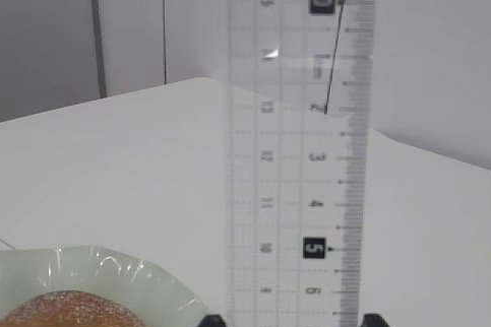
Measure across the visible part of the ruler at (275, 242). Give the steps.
Actual size: about 2.8 cm
Edge pixels: (229, 241), (360, 245)
Apparent size = sqrt((360 - 229)^2 + (245 - 241)^2) = 131 px
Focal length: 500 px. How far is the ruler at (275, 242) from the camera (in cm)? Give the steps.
Distance = focal length * actual size / apparent size = 500 * 2.8 / 131 = 10.7 cm
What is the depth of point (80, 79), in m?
1.19
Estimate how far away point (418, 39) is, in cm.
79.3
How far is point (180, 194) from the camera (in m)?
0.61
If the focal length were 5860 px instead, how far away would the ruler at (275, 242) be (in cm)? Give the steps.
Distance = focal length * actual size / apparent size = 5860 * 2.8 / 131 = 125.3 cm
